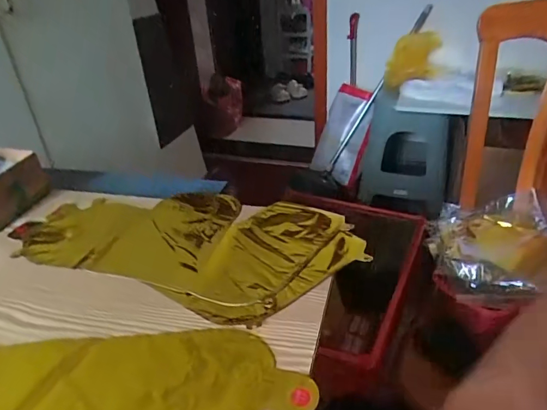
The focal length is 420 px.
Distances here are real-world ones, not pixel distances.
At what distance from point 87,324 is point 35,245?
19.8 centimetres

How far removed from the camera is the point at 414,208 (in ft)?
7.729

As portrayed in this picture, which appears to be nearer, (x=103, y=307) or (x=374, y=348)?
(x=103, y=307)

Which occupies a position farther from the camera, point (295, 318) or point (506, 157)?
point (506, 157)

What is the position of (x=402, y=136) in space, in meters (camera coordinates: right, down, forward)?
(0.598, -0.317, 1.930)

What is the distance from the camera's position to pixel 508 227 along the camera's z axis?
86.6cm

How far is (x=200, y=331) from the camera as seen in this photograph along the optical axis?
407 mm

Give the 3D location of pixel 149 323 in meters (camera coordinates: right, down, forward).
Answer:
(-0.124, 0.119, 0.420)

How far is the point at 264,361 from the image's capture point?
0.371 m

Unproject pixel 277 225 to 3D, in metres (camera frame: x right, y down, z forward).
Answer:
(0.005, 0.026, 0.542)

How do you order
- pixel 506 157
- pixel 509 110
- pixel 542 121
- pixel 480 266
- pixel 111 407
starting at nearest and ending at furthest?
pixel 111 407, pixel 480 266, pixel 542 121, pixel 506 157, pixel 509 110

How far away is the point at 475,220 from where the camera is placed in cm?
88.8

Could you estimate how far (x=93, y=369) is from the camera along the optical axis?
376 millimetres

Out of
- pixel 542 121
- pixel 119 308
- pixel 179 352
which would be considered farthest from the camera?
pixel 542 121

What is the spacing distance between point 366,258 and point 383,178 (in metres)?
1.780

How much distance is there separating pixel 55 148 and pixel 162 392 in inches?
35.26

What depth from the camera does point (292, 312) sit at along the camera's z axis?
0.412m

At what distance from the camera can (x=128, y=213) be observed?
0.619m

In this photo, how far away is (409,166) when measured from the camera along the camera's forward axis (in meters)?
2.121

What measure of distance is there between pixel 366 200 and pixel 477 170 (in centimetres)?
88.0

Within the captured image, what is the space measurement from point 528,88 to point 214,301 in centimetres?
194.4

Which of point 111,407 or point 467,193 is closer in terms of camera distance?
point 111,407

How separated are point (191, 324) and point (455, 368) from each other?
1.971ft
